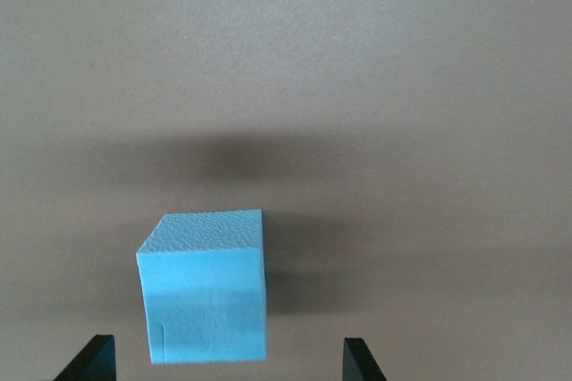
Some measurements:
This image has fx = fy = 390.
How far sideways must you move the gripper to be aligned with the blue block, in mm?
13 mm to the left.
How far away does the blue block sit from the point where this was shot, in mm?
165 mm.
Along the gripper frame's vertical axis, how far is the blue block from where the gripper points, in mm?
35 mm up.
